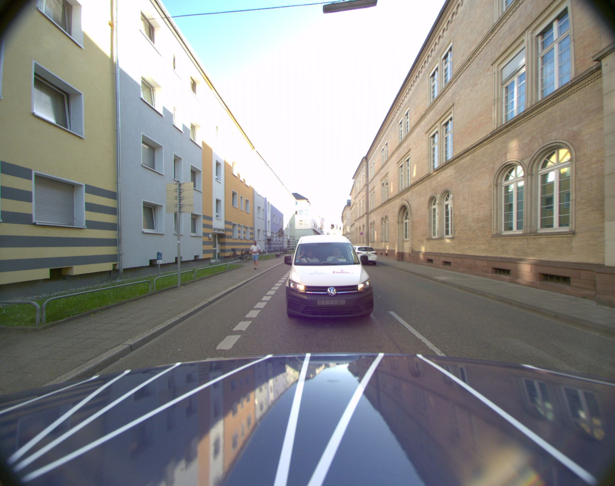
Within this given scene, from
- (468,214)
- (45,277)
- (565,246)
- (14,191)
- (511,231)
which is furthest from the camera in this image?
(468,214)

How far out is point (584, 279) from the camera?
568 centimetres

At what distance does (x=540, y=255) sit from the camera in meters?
6.89

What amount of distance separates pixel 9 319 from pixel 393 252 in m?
21.4

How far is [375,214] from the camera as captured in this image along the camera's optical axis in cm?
2749

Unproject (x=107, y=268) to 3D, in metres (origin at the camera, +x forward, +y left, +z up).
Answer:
(7.45, 6.95, -0.80)

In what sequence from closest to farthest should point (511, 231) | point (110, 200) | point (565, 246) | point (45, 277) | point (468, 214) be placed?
point (45, 277)
point (565, 246)
point (110, 200)
point (511, 231)
point (468, 214)

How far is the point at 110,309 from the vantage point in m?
5.04

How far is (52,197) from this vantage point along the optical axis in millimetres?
6101

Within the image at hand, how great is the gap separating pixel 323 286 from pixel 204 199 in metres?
12.6

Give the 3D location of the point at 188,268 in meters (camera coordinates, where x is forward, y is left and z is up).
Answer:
(12.42, 6.91, -1.30)

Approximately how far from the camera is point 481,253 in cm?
941

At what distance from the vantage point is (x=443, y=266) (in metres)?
12.2

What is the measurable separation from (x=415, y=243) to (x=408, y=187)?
16.0ft

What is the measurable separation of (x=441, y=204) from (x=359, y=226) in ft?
79.4

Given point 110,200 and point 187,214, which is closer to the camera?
point 187,214

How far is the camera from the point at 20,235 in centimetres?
523

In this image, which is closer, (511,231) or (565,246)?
(565,246)

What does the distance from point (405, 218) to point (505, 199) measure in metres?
10.6

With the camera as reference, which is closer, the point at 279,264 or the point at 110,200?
the point at 110,200

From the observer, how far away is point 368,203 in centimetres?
3092

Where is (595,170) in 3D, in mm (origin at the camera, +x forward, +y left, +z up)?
(5512, -7320, 1916)

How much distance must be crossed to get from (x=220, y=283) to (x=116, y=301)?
3522mm
